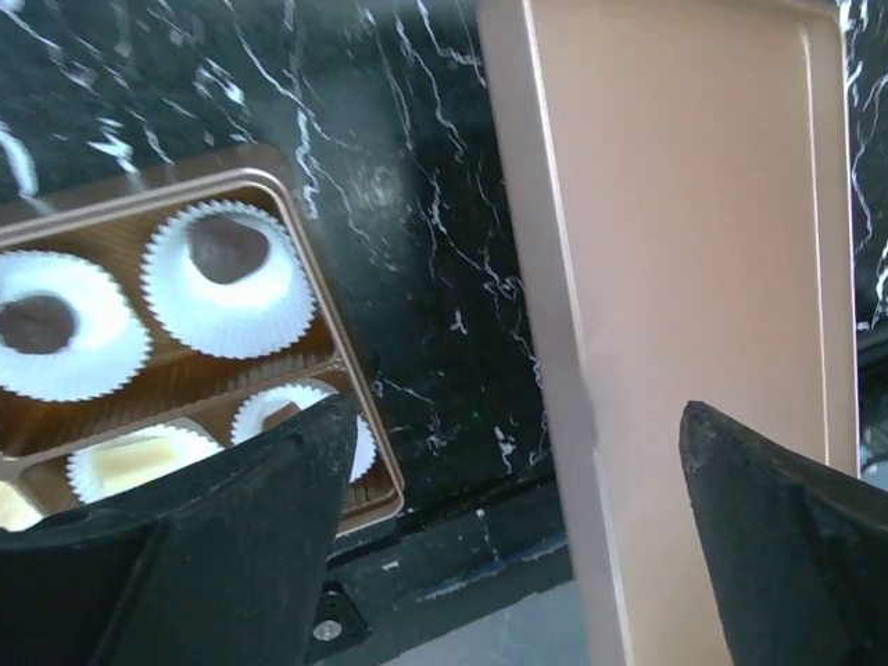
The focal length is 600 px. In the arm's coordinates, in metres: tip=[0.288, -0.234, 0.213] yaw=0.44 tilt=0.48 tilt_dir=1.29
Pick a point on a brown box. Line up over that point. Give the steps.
Brown box: at (14, 436)
Spot straight below the gripper: (397, 194)
Error right in the picture ≈ -0.187 m
Error up in the picture ≈ -0.083 m
Picture right, in the arm's axes = (cos(yaw), sin(yaw)) = (cos(0.44), sin(0.44)) = (0.905, 0.426)
Picture up, in the arm's axes = (-sin(yaw), cos(yaw)) = (-0.426, 0.905)
Move = error right × picture right + error up × picture up = -0.187 × (0.905, 0.426) + (-0.083) × (-0.426, 0.905) = (-0.134, -0.155) m
New position = tip + move = (0.288, -0.234) + (-0.134, -0.155) = (0.154, -0.389) m
Length of the move = √((-0.134)² + (-0.155)²) = 0.205 m
Lined up already (within 0.02 m)? 0.205 ≥ 0.02, so no
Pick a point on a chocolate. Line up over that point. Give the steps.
Chocolate: at (226, 246)
Spot straight below the gripper: (397, 194)
Error right in the picture ≈ -0.082 m
Error up in the picture ≈ -0.010 m
Picture right, in the arm's axes = (cos(yaw), sin(yaw)) = (cos(0.44), sin(0.44)) = (0.905, 0.426)
Picture up, in the arm's axes = (-sin(yaw), cos(yaw)) = (-0.426, 0.905)
Move = error right × picture right + error up × picture up = -0.082 × (0.905, 0.426) + (-0.010) × (-0.426, 0.905) = (-0.070, -0.044) m
New position = tip + move = (0.288, -0.234) + (-0.070, -0.044) = (0.218, -0.278) m
Length of the move = √((-0.070)² + (-0.044)²) = 0.083 m
Lined up already (within 0.02 m)? 0.083 ≥ 0.02, so no
